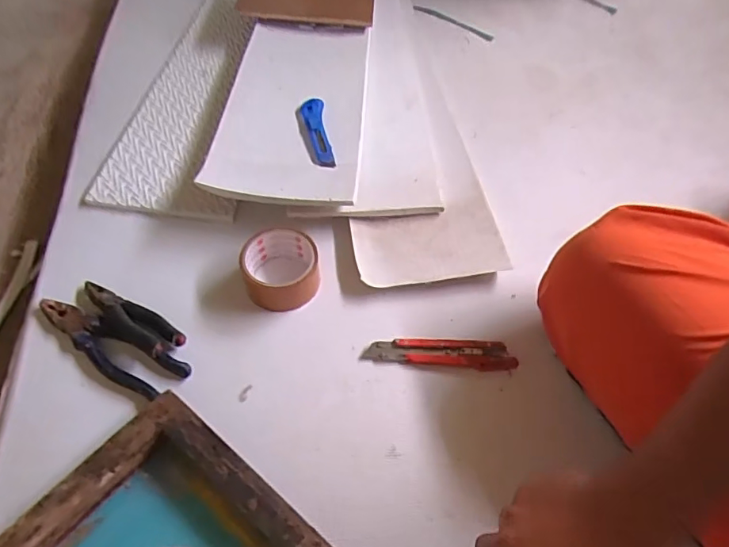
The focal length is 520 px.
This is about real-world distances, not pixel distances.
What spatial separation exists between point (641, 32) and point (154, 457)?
3.072ft

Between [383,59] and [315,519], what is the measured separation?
2.138ft

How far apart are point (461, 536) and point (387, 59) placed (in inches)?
26.04

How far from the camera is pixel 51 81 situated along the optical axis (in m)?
0.91

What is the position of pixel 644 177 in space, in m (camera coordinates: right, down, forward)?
(0.391, -0.134, 0.722)

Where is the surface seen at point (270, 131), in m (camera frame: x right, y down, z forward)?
(-0.124, -0.187, 0.685)

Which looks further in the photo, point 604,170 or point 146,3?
point 146,3

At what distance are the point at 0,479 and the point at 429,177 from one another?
0.57m

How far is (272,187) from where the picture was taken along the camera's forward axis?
61.6cm

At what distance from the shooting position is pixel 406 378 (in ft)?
1.82

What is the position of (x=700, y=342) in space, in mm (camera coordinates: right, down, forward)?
(267, 55, 412)

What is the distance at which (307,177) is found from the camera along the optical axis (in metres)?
0.64

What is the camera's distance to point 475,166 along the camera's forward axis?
729 millimetres

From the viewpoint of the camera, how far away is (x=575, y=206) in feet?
2.29

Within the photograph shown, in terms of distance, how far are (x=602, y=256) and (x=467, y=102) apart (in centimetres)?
41.9

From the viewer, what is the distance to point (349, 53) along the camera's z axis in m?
0.81

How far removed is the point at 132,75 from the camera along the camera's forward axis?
0.87 meters

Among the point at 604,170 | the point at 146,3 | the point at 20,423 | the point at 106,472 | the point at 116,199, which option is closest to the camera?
the point at 106,472

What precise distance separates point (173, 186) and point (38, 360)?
259 millimetres

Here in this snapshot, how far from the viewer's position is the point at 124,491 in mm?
482

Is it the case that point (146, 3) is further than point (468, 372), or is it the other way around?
point (146, 3)

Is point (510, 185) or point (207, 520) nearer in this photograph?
point (207, 520)

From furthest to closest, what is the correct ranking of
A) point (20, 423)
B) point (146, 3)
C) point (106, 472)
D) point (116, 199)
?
1. point (146, 3)
2. point (116, 199)
3. point (20, 423)
4. point (106, 472)
